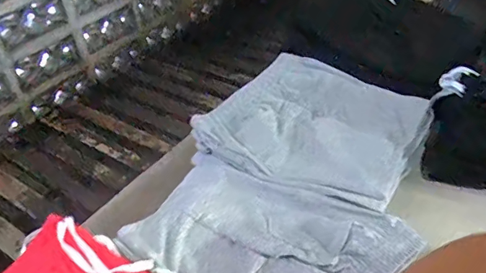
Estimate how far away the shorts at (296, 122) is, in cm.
88.4
